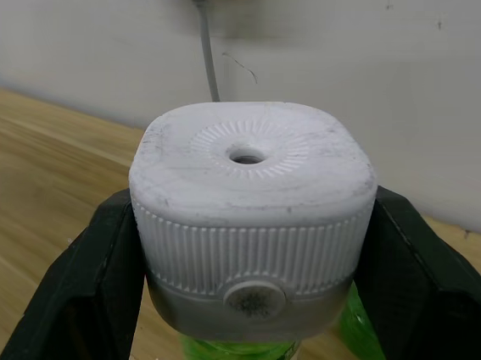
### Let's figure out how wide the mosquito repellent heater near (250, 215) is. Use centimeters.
4.9 centimeters

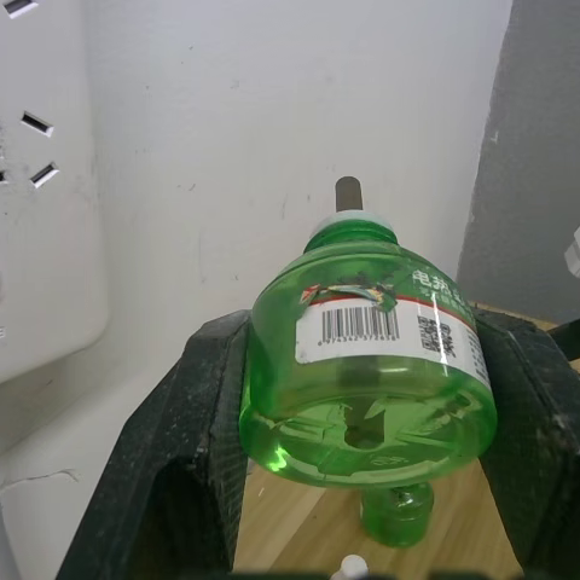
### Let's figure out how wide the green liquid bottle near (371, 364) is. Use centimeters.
4.5 centimeters

